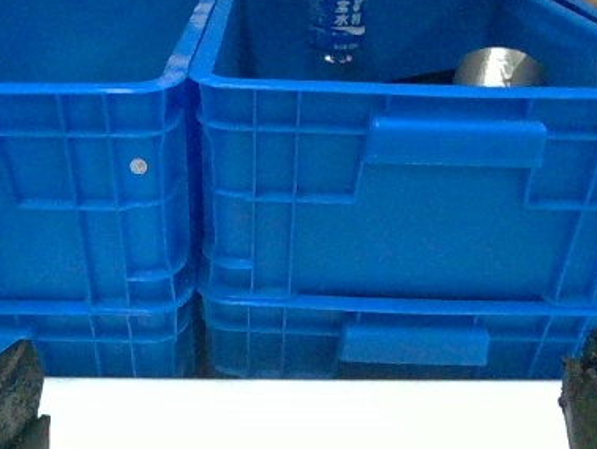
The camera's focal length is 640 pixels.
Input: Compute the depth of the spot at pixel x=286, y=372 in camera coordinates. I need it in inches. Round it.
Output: 19 in
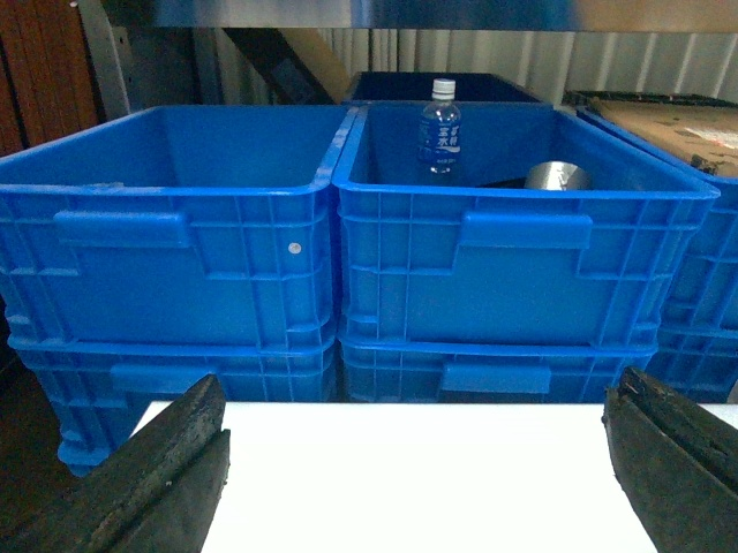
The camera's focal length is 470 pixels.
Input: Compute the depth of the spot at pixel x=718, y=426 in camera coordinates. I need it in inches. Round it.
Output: 3 in
